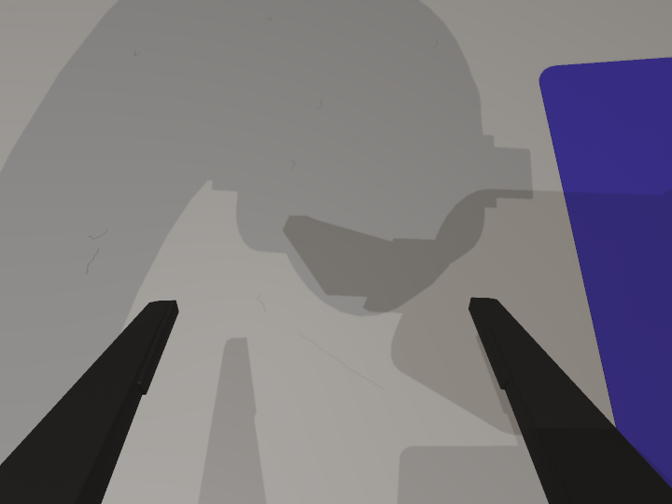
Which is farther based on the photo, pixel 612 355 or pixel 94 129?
pixel 94 129

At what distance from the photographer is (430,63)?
20.2 cm

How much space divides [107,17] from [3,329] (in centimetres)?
15.6

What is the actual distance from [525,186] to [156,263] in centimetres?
15.4

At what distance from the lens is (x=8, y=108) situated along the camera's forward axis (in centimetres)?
20.6

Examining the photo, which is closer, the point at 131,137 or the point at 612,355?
the point at 612,355

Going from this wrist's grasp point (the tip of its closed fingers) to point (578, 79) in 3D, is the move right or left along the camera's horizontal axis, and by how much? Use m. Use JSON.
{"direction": "right", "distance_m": 0.110}

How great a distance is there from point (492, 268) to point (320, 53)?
0.411 feet

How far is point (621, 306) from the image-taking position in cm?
16.4

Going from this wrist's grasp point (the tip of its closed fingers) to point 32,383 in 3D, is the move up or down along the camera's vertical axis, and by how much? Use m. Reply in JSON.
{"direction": "down", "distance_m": 0.035}

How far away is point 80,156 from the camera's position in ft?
0.644

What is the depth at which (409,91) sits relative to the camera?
0.649ft

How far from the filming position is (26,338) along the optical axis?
172mm

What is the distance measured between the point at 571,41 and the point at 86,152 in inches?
8.86

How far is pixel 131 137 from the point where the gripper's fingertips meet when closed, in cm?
13.1

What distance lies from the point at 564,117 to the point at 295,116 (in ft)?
0.382

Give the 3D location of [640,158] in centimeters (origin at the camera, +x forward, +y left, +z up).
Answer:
(18.2, -12.6, 3.9)

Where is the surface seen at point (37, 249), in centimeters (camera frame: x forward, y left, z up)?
(18.3, 12.4, 0.1)

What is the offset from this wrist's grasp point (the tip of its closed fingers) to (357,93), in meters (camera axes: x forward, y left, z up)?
(0.071, -0.013, 0.086)

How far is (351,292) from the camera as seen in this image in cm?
17.1

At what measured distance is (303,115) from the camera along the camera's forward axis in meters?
0.197

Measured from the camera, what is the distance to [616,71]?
7.67 inches

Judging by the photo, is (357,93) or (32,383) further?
(357,93)

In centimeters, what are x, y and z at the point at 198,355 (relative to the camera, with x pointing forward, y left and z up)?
(16.7, 5.2, -3.9)

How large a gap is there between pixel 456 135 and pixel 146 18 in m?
0.163
